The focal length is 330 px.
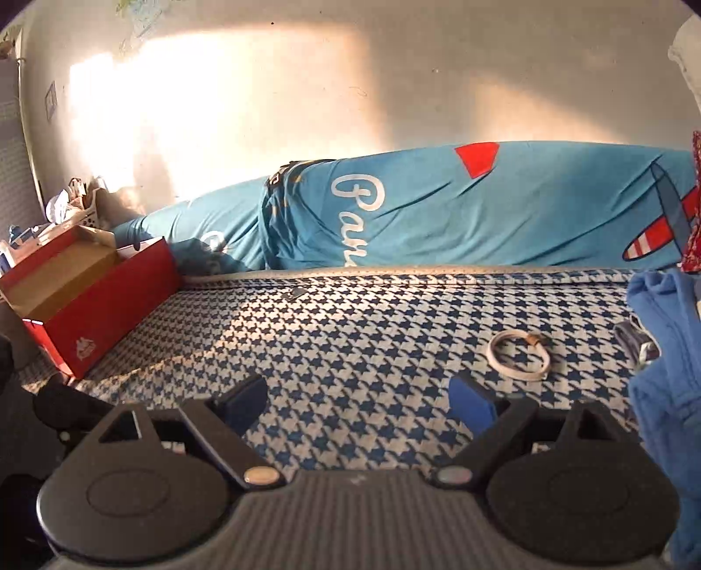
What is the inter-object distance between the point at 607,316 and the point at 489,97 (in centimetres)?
35.7

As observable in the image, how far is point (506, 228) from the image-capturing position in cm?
39.8

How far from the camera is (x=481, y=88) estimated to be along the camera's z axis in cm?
39.2

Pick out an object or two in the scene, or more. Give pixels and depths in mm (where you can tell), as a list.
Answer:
- pale wall (263,88): 513 mm
- red plane motif (658,235)

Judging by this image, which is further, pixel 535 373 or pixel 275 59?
pixel 275 59

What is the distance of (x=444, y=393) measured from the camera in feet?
0.870

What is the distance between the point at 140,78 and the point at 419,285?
0.919m

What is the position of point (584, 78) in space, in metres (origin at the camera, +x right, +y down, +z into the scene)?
(0.337, -0.342, 0.309)

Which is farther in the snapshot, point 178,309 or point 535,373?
point 178,309

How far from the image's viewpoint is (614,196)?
31.6 centimetres

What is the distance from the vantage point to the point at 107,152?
77.3 cm

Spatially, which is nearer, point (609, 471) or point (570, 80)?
point (609, 471)

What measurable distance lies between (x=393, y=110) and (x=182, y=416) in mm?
534

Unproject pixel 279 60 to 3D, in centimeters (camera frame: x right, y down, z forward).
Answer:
(-15.0, -46.1, 47.1)

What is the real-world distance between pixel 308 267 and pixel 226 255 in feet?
0.657

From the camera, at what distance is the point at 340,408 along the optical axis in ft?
0.924

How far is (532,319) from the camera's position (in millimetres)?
310

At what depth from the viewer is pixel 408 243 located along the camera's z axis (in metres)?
0.461
